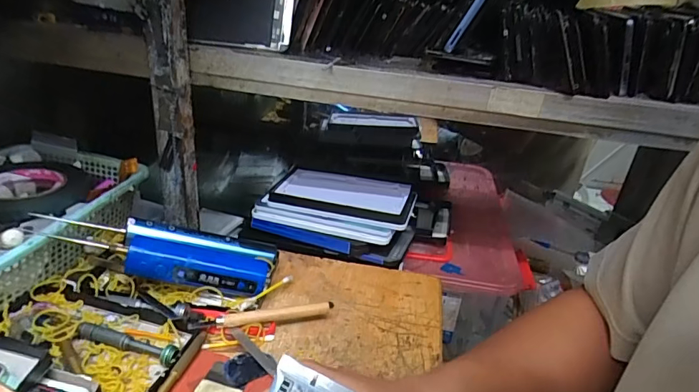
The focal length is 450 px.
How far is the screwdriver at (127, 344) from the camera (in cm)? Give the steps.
Edge pixels: (76, 330), (174, 357)
True size across the line of sight ~ 8.7 cm
Apparent size = sqrt((174 - 76)**2 + (357 - 330)**2) = 102 px
Depth = focal length * true size / apparent size = 450 * 8.7 / 102 = 38.4 cm
